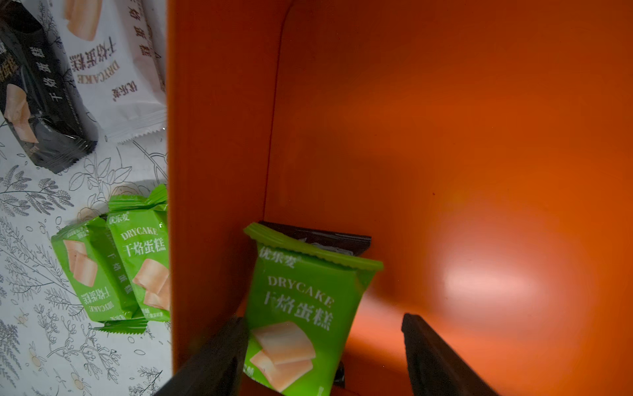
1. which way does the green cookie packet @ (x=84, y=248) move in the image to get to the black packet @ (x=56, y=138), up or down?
Up
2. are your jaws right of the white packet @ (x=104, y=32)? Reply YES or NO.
YES
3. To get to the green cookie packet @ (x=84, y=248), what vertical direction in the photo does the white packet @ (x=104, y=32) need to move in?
Down
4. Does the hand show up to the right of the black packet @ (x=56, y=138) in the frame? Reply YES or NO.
YES
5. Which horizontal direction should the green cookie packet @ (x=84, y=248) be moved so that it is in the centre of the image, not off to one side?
Right
